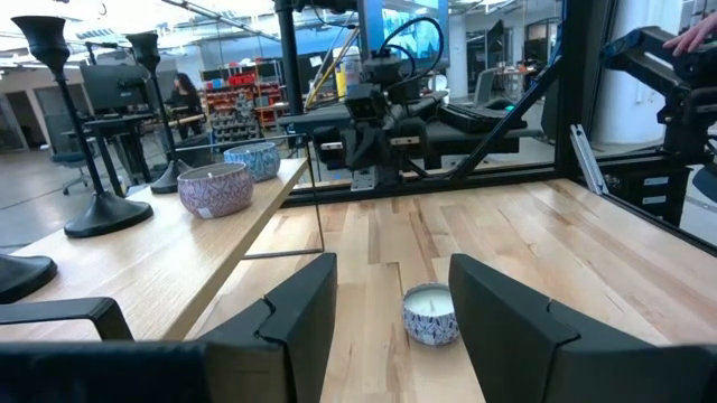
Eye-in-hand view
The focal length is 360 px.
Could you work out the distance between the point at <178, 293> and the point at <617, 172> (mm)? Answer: 817
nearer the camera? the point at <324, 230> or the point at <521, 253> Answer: point at <521, 253>
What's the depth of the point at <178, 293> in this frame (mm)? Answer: 206
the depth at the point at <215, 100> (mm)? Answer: 3680
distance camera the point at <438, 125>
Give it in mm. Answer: 1169
